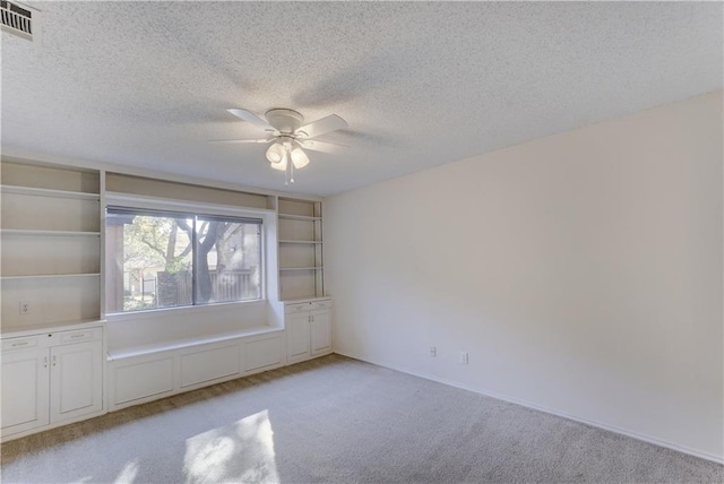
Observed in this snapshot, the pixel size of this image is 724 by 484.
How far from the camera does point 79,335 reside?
315 centimetres

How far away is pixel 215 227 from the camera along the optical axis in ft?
15.4

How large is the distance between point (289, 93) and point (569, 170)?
2395 mm

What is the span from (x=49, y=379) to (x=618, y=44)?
4.82m

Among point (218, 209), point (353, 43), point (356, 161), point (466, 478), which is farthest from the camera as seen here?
point (218, 209)

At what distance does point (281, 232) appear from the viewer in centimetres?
521

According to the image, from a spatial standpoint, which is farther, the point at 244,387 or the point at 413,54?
the point at 244,387

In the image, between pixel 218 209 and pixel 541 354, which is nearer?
pixel 541 354

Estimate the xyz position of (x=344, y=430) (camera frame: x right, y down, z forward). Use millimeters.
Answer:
(-145, 1562, 2809)

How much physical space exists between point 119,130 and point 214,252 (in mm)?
2240

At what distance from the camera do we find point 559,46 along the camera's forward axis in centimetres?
177

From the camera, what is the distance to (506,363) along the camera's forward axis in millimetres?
3305

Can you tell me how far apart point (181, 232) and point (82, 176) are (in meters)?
1.16

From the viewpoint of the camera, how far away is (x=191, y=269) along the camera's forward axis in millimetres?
4445

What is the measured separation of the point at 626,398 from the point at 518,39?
8.88 feet

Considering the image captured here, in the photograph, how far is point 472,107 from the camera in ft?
8.02

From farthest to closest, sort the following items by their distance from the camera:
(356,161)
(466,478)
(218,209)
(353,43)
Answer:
1. (218,209)
2. (356,161)
3. (466,478)
4. (353,43)

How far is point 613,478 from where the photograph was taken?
213 centimetres

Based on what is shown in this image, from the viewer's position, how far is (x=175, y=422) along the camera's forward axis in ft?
9.90

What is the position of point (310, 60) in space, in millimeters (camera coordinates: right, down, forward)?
(-275, -971, 1811)

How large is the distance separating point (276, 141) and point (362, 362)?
129 inches

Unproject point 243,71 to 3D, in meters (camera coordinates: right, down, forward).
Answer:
(-0.66, -0.95, 1.90)
